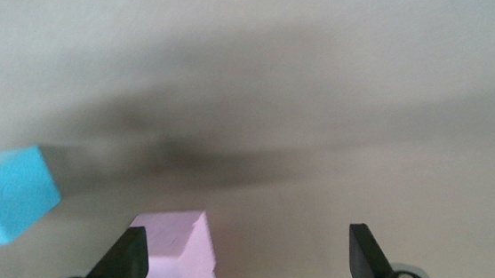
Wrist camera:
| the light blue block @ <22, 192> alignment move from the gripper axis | 184 millimetres to the left; 21 millimetres down |
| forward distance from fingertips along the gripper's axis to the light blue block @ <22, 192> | 103 millimetres |
